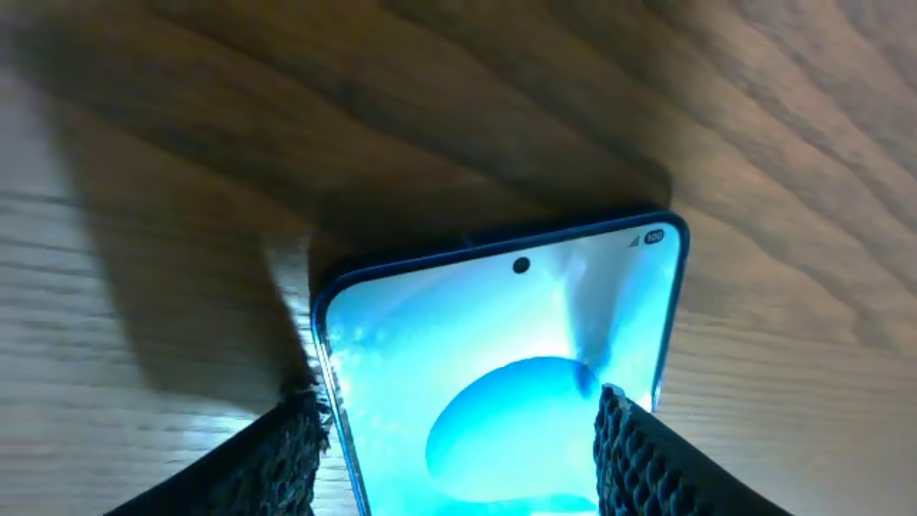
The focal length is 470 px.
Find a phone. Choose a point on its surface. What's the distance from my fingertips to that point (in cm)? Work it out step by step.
Where the fingertips would meet: at (457, 423), depth: about 9.5 cm
Phone: at (476, 336), depth: about 9.1 cm
Ahead = object depth - fingertip depth = 9.1 - 9.5 = -0.4 cm
Right of the fingertips: about 0.4 cm
Down from the fingertips: about -1.9 cm
Straight-line distance = sqrt(ahead^2 + right^2 + down^2) = sqrt((-0.4)^2 + 0.4^2 + (-1.9)^2) = 2.0 cm
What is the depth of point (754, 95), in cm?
9.7
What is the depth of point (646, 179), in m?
0.097
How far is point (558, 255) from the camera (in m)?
0.089
